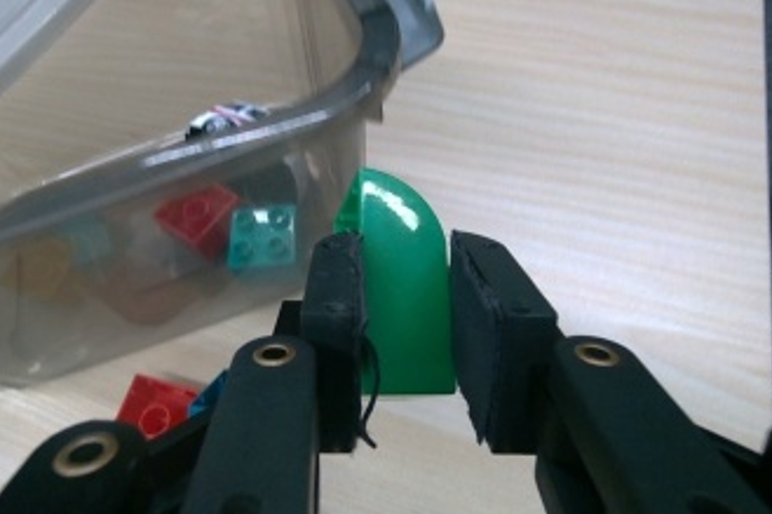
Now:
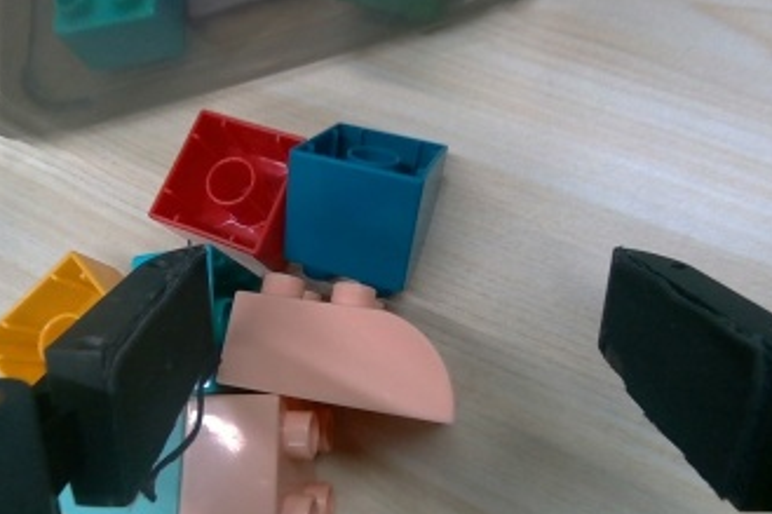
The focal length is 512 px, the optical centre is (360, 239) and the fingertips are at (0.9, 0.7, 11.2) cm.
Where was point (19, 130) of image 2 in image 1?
[9, 377]
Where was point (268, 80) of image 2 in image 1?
[183, 336]
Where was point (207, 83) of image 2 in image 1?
[143, 338]
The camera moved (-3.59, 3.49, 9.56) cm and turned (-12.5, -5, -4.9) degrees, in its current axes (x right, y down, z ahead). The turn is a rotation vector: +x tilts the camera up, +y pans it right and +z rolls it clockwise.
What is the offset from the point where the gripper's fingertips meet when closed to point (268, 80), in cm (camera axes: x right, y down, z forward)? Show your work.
Same point in image 1: (183, 336)
Lens distortion: small
With the camera's turn undone = (183, 336) rotated by (12.5, 5, 4.9) degrees = (231, 209)
Disparity in y = 209 - 80 = 129 px
Pixels from centre = 209 - 239 = -30 px
Depth = (focal length * move down - pixels from centre * move ahead) / disparity = (512 * 3.49 - (-30) * 9.56) / 129 = (1786.88 - (-286.8)) / 129 = 2073.68 / 129 = 16.1 cm
Right of the camera = (x - centre x) * depth / focal length = (268 - 360) * 16.1 / 512 = -2.9 cm
Down from the camera = (y - centre y) * depth / focal length = (80 - 239) * 16.1 / 512 = -5.0 cm
Offset = (right, down, depth) - fingertips = (-2.9, -5.0, 16.1) - (0.9, 0.7, 11.2) = (-3.8, -5.7, 4.9) cm
Between the fingers? no
